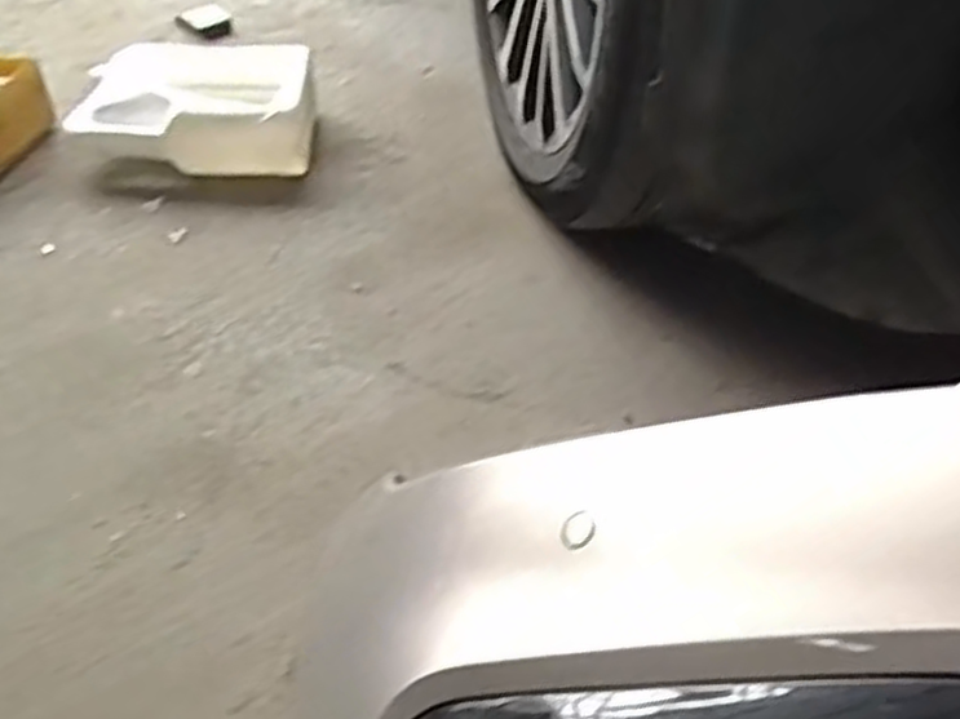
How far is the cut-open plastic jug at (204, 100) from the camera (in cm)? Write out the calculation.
Opposite edges: (64, 118), (316, 124)
Physical span: about 34.3 cm
Span in pixels = sqrt((316 - 64)^2 + (124 - 118)^2) = 252 px
Focal length: about 960 px
Depth = focal length * physical span / span in pixels = 960 * 34.3 / 252 = 130.7 cm
